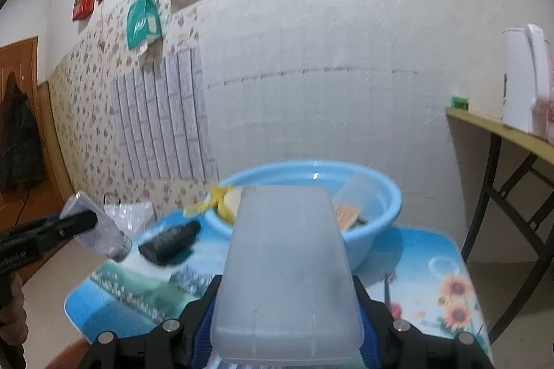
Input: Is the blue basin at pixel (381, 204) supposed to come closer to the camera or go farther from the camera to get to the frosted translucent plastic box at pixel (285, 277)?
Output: closer
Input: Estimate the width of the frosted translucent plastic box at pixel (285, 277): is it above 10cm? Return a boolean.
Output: false
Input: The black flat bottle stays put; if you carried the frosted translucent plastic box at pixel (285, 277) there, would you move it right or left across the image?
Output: left
